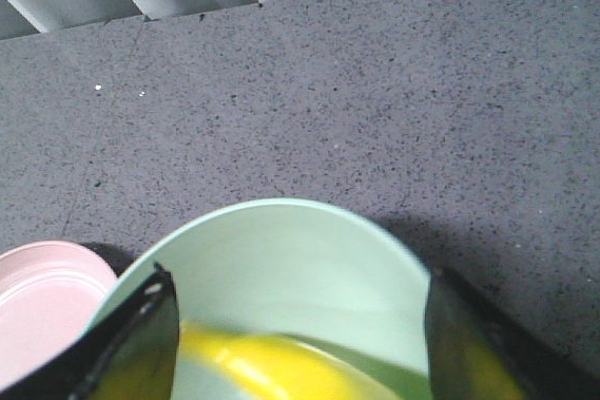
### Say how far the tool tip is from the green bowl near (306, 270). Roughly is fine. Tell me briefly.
The green bowl near (306, 270) is 7 in away.

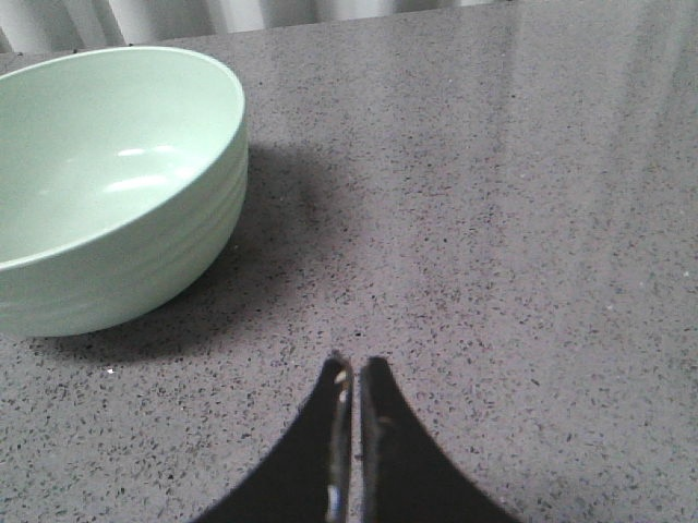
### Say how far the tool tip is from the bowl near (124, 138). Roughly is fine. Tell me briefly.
The bowl near (124, 138) is 12 in away.

